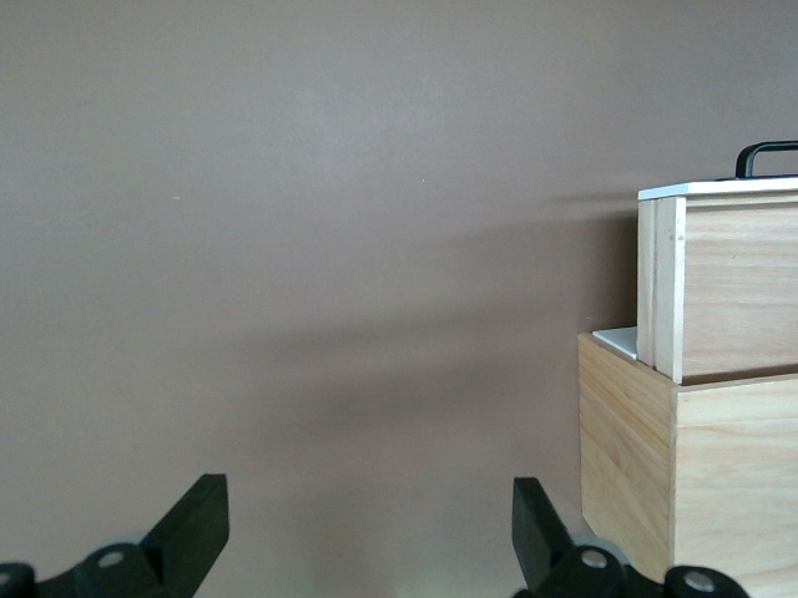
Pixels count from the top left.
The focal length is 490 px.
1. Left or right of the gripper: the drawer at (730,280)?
right
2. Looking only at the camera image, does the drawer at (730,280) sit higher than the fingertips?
yes
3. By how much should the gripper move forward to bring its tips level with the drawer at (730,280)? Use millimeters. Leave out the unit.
288
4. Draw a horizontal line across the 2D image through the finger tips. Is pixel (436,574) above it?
no
